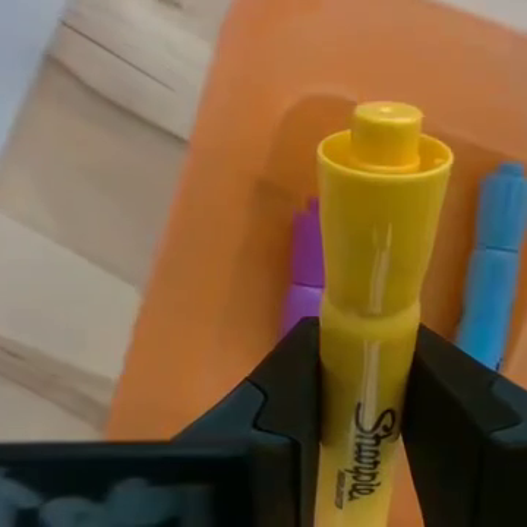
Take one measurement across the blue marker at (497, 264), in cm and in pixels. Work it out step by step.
True span ≈ 1.6 cm
Endpoints: (471, 260), (518, 268)
Span in pixels = √((518 − 471)² + (268 − 260)²) = 48 px
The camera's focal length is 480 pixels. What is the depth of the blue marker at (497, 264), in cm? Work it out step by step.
Depth = focal length × true span / span in pixels = 480 × 1.6 / 48 = 16.0 cm
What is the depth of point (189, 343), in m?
0.18
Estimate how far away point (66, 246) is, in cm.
17.2
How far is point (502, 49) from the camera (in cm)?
16.7
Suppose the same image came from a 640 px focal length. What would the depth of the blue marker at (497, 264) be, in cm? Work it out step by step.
Depth = focal length × true span / span in pixels = 640 × 1.6 / 48 = 21.3 cm
